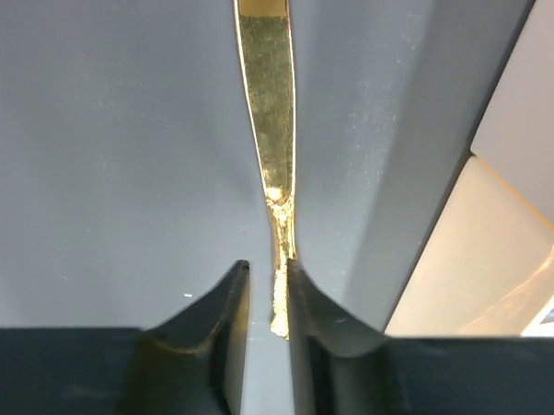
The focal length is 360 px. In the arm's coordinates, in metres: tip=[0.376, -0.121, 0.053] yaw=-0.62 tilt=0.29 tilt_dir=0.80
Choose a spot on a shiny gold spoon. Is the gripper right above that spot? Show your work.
Shiny gold spoon: at (262, 20)
Spot straight below the gripper: (264, 220)
Offset right in the image ≈ 0.002 m
Offset up in the image ≈ 0.089 m
Image right, in the arm's axes = (cos(yaw), sin(yaw)) = (cos(-0.62), sin(-0.62)) = (0.814, -0.581)
Image up, in the arm's axes = (-sin(yaw), cos(yaw)) = (0.581, 0.814)
Move = offset right * image right + offset up * image up = 0.002 * (0.814, -0.581) + 0.089 * (0.581, 0.814) = (0.053, 0.071) m
Target = tip + move = (0.376, -0.121) + (0.053, 0.071) = (0.429, -0.050) m
Length of the move = sqrt(0.053^2 + 0.071^2) = 0.089 m
Lined up (within 0.02 m)? 0.089 >= 0.02, so no
